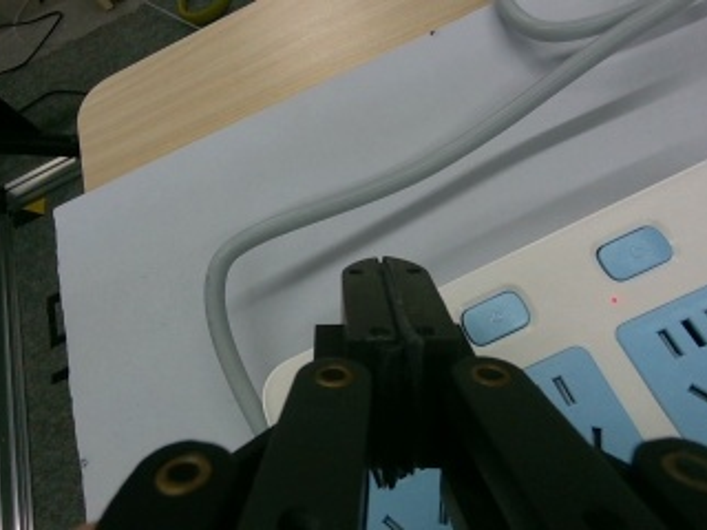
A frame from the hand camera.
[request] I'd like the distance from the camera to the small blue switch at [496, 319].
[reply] 14 cm.
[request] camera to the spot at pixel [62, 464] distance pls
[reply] 91 cm.
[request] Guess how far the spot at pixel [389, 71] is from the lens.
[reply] 21 cm.
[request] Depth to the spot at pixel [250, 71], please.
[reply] 26 cm.
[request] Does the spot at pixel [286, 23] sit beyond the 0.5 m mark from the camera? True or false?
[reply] False.
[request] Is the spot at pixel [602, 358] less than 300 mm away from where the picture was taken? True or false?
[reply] True.
